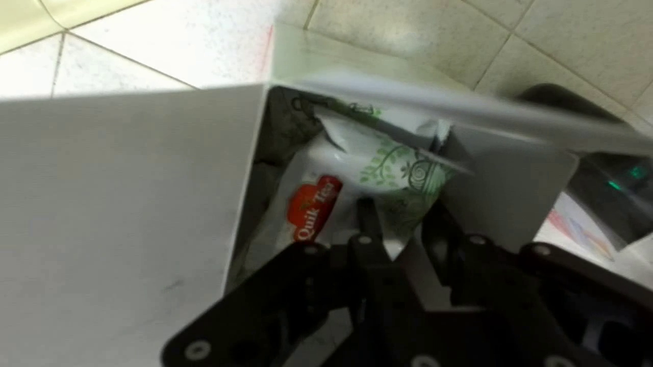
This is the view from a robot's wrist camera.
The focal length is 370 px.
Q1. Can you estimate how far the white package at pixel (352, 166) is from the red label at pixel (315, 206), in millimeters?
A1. 22 mm

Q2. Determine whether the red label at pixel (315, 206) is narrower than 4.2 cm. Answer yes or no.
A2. yes

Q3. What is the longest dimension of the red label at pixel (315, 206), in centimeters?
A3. 2.9 cm

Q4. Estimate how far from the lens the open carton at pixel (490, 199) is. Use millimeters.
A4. 158 mm

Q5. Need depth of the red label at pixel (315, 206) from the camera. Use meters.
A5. 0.152 m

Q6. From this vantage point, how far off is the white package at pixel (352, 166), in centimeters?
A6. 15.5 cm

